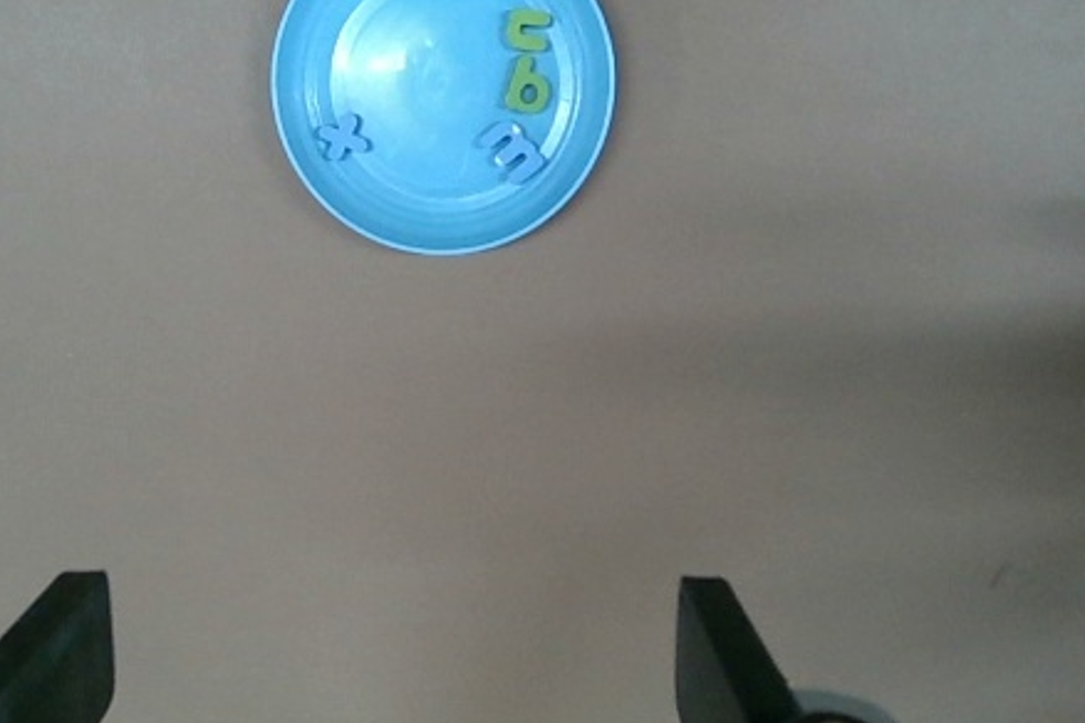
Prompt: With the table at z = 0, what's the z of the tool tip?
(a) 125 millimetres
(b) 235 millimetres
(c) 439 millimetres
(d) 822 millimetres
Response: c

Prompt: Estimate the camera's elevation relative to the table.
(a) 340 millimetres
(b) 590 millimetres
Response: b

